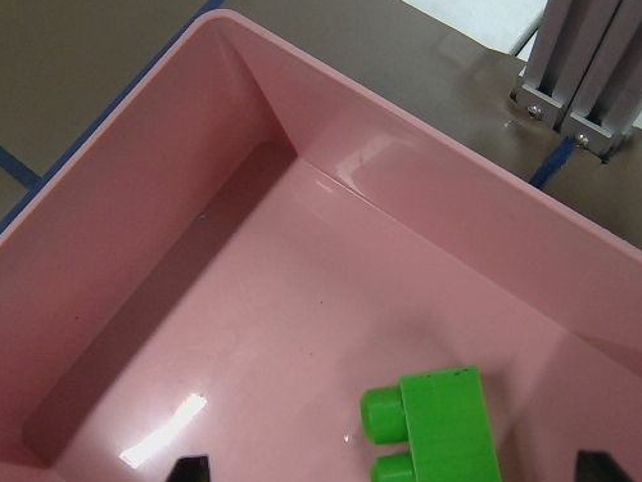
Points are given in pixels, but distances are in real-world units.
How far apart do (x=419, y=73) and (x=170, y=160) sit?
162 mm

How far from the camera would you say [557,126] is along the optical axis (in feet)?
1.101

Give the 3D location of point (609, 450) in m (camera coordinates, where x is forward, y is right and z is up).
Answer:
(0.285, 0.142, -0.104)

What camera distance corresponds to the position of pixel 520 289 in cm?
30.3

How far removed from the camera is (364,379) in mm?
313

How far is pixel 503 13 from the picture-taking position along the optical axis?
461 mm

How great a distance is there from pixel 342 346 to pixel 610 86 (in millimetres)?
190

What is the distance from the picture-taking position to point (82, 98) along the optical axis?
0.398 meters

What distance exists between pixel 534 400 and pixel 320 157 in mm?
174

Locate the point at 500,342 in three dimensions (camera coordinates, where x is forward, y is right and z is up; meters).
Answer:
(0.309, 0.095, -0.054)

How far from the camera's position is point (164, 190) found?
1.046ft

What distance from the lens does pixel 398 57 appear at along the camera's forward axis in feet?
1.224

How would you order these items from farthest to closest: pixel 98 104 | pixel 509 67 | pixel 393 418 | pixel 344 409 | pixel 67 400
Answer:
1. pixel 98 104
2. pixel 509 67
3. pixel 67 400
4. pixel 344 409
5. pixel 393 418

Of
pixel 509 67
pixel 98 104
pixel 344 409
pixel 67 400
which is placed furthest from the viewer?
pixel 98 104

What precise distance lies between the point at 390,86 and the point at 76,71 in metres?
0.211

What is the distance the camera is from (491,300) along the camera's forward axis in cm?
31.6

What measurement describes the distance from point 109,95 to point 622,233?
0.325 m

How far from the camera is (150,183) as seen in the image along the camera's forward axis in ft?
1.006

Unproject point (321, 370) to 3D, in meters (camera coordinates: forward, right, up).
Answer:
(0.318, 0.000, -0.070)

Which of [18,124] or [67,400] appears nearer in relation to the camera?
[67,400]

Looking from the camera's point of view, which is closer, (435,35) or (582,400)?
(582,400)

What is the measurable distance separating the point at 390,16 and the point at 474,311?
0.199 metres

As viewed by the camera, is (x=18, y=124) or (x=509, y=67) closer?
(x=509, y=67)
